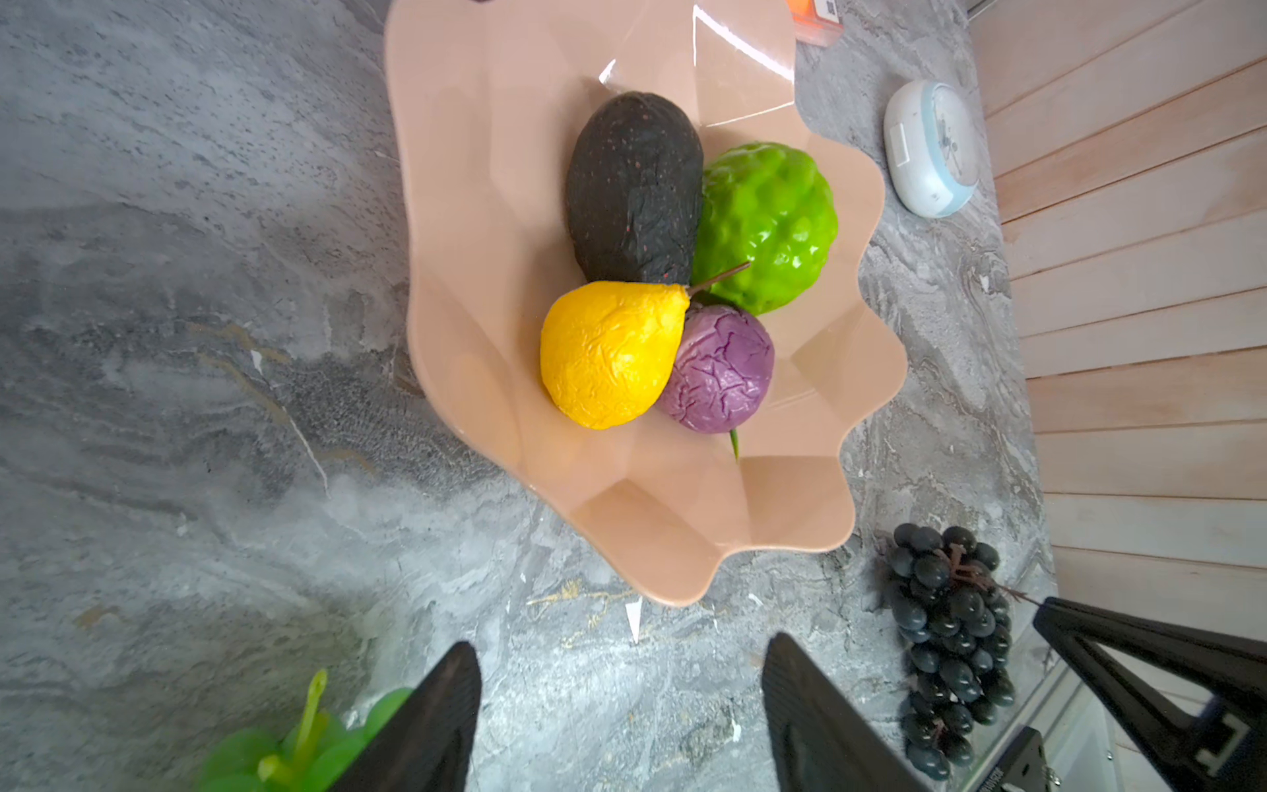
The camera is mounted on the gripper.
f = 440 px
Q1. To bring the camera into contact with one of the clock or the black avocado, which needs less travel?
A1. The black avocado

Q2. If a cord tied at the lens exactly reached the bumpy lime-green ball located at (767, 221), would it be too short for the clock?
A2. Yes

